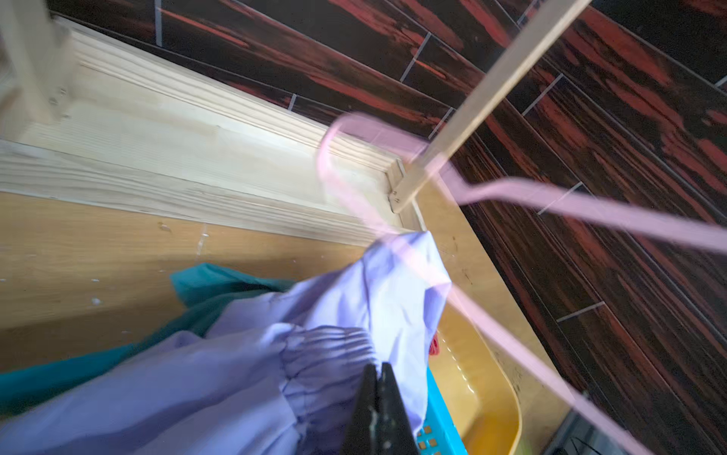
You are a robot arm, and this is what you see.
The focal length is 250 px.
Q1. If I drew a straight line from the point at column 378, row 413 to the point at column 467, row 366, how long would it be (mm)? Roughly is fine.
A1. 401 millimetres.

Q2. If I drew a straight line from the point at column 306, row 326 to the point at column 149, row 276, how long would it be (mm)? Roughly is fine.
A2. 236 millimetres.

Q3. If I drew a straight line from the point at column 624, row 123 to the point at column 383, row 88, how long would it be (mm)? Roughly is fine.
A3. 510 millimetres.

Q4. depth of the point at column 149, row 276
Use mm. Roughly is fine.
A4. 269 millimetres.

